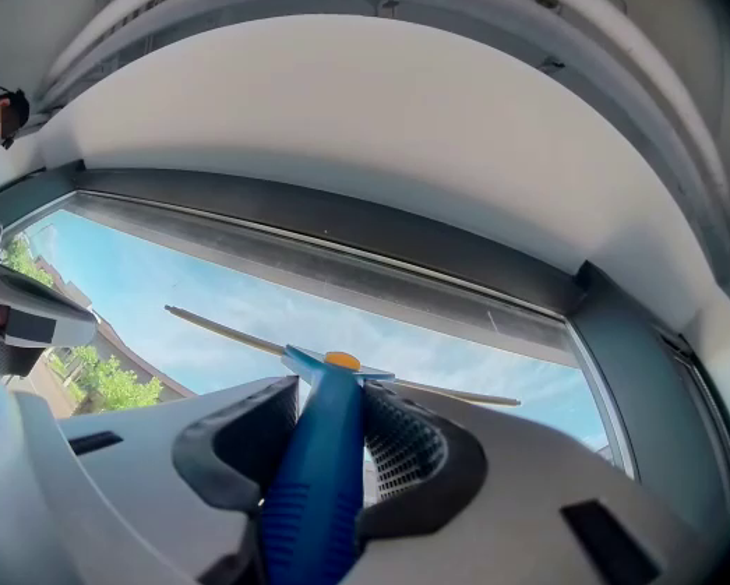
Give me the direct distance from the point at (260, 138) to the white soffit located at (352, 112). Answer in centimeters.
Somewhere around 16.5 cm.
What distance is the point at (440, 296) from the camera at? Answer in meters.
It's 0.378 m away.
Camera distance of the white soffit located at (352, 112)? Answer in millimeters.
Depth: 251 mm.
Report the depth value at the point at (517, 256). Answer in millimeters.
About 351 mm from the camera.
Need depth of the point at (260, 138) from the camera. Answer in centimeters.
About 28.2 cm from the camera.
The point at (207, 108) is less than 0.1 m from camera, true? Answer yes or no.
No.
